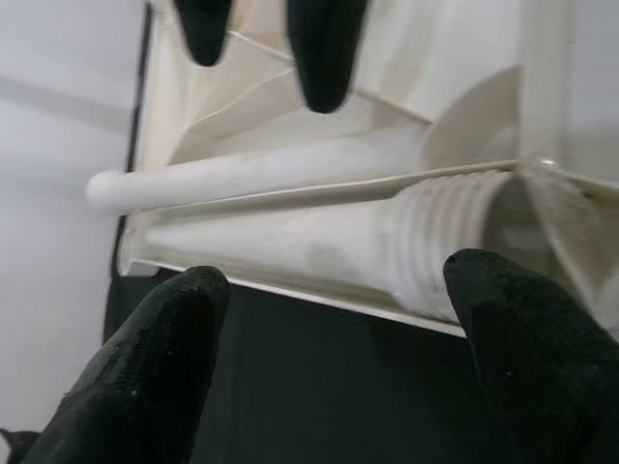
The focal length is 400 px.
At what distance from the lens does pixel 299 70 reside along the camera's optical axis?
117mm

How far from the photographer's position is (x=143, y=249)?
346 millimetres

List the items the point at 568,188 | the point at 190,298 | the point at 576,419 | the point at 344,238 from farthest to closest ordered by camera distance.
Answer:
the point at 344,238
the point at 568,188
the point at 190,298
the point at 576,419

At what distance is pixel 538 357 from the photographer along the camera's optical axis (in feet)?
0.204

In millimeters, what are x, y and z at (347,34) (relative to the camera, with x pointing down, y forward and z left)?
(-57, 113, -10)

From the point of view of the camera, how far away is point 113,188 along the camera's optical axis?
332 mm

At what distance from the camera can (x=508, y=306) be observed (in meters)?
0.071

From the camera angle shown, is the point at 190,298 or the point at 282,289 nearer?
the point at 190,298

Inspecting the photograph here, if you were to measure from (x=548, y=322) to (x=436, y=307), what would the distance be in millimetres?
51

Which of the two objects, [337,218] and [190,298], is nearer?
[190,298]

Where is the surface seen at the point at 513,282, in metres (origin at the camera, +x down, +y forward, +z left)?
(0.010, 0.075, -0.038)

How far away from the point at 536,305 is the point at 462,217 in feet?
0.152

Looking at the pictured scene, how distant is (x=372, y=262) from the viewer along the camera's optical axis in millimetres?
138

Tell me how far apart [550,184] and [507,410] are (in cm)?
6.4

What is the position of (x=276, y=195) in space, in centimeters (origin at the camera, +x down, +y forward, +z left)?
(-1.8, 19.6, 1.8)

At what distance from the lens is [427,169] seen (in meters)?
0.141

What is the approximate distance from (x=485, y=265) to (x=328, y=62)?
0.072 m

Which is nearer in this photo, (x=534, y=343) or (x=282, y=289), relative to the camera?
(x=534, y=343)

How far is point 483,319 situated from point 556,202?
49mm

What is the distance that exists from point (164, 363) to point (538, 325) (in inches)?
2.44

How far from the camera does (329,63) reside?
0.380 feet

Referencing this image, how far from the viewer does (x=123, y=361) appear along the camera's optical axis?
0.061 m

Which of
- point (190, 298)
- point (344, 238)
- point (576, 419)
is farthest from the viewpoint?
point (344, 238)
